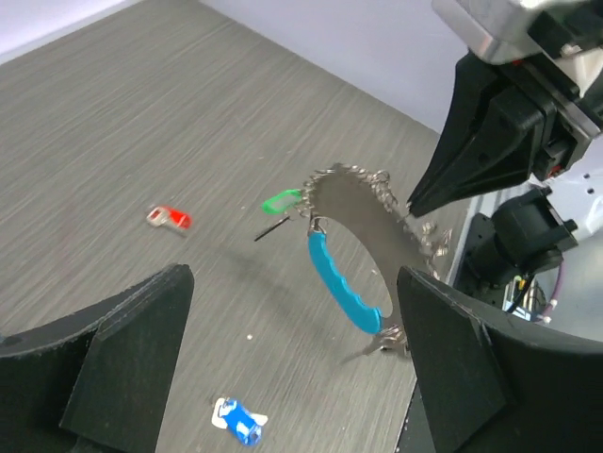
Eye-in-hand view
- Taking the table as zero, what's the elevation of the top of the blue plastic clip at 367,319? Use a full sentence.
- The top of the blue plastic clip at 367,319 is 0.12 m above the table.
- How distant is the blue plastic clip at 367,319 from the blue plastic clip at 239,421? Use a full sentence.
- As the crow flies, the blue plastic clip at 239,421 to the blue plastic clip at 367,319 is 0.16 m.
